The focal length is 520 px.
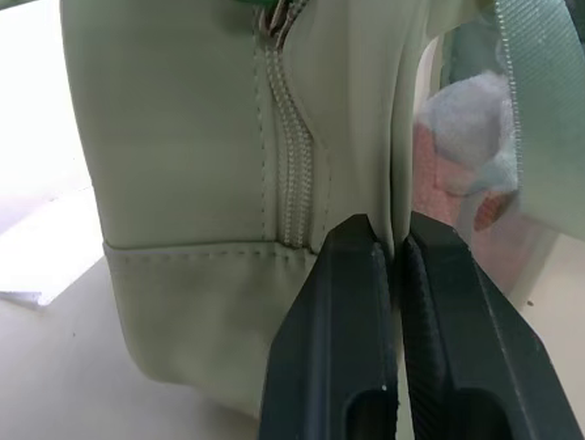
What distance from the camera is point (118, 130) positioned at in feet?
0.382

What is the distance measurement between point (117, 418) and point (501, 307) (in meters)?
0.141

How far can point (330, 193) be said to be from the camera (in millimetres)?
113

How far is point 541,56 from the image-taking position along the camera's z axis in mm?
97

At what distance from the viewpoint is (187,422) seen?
0.549 ft

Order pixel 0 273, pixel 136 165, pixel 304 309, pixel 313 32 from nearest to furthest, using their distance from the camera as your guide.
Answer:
1. pixel 304 309
2. pixel 313 32
3. pixel 136 165
4. pixel 0 273

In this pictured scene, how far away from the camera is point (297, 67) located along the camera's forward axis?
0.101 metres

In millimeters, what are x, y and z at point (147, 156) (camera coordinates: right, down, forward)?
(-33, -15, 119)

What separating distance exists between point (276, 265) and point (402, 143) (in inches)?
2.07

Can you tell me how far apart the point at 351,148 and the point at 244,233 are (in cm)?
4.0

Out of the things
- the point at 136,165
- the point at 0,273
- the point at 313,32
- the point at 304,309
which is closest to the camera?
the point at 304,309

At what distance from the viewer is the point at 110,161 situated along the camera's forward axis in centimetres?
12.0

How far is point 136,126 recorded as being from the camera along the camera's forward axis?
0.380 ft

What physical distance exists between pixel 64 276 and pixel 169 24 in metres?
0.151

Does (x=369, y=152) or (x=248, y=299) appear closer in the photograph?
(x=369, y=152)

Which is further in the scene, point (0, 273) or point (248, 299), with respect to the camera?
point (0, 273)

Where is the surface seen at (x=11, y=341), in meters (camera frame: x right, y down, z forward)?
(-0.102, 0.044, 0.198)

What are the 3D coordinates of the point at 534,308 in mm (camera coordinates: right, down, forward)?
(95, 35, 197)

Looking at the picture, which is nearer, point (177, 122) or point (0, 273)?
point (177, 122)

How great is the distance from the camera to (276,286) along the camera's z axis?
12.9 cm

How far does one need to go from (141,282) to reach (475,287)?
90 millimetres

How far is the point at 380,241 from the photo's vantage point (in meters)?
0.089
